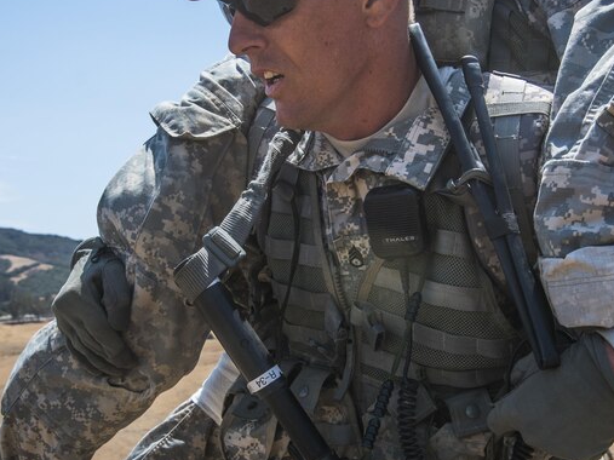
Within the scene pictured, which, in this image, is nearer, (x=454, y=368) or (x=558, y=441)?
(x=558, y=441)

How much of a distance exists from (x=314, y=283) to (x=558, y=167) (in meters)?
0.94

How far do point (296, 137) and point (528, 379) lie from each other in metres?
1.04

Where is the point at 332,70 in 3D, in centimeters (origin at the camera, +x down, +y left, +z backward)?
(-40, -7, -239)

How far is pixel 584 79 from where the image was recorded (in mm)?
2051

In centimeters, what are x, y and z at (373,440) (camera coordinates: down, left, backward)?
(54, -17, -236)

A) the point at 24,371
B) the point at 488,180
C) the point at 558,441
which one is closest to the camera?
the point at 558,441

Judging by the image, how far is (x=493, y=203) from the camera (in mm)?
2174

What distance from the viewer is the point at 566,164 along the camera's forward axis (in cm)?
188

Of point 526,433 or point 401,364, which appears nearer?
point 526,433

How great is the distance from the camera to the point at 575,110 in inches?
77.1

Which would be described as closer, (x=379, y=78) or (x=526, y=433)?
(x=526, y=433)

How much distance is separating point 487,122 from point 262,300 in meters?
0.98

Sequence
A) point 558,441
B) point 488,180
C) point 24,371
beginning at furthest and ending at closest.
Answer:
point 24,371 → point 488,180 → point 558,441

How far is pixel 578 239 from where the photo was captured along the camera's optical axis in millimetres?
1837

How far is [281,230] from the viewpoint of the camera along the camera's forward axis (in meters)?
2.66

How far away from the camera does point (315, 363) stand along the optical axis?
256 cm

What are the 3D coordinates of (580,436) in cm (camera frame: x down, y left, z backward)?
(42, -56, -182)

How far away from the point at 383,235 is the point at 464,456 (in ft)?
1.94

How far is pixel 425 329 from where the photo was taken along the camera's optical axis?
237cm

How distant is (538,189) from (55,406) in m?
1.74

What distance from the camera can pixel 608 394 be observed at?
1808 mm

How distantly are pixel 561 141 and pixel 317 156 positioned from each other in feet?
2.60
